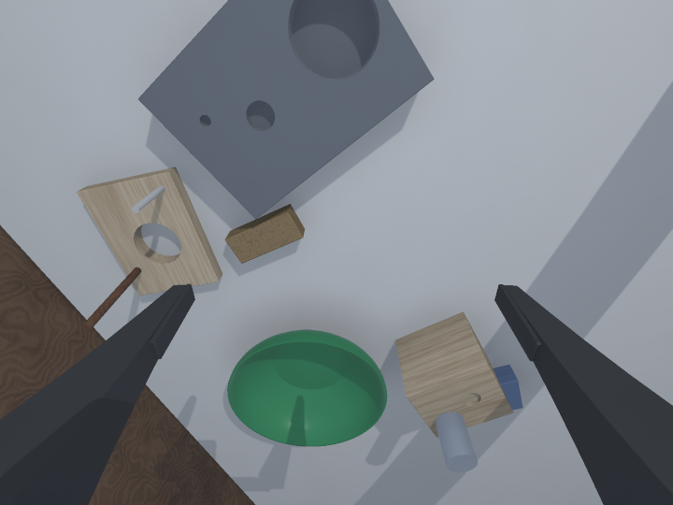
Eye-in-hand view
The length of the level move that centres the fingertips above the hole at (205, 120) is 86 mm.
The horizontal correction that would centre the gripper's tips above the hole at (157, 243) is 157 mm.
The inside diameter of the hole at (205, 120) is 7 mm.
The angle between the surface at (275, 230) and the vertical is 90 deg.
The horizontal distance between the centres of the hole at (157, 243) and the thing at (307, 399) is 180 mm.
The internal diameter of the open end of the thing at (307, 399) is 138 mm.
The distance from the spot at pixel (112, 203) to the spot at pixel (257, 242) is 107 mm.
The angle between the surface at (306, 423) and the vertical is 37 deg.
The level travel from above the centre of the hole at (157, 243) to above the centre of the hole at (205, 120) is 110 mm.
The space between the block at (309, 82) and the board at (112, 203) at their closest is 29 mm.
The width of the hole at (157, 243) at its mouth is 36 mm.
